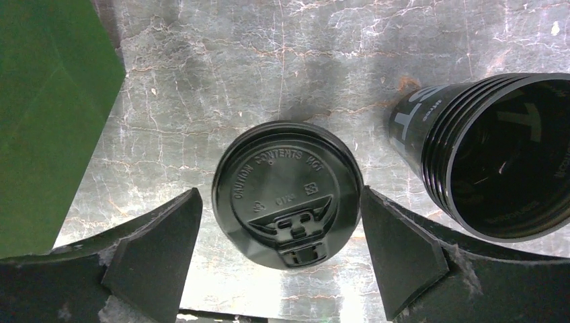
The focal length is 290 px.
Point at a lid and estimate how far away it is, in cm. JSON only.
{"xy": [288, 177], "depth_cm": 14.6}
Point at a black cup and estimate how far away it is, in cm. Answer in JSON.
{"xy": [480, 132], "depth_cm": 22.1}
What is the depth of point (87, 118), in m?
0.188
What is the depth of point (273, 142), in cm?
14.4
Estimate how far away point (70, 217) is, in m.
0.273
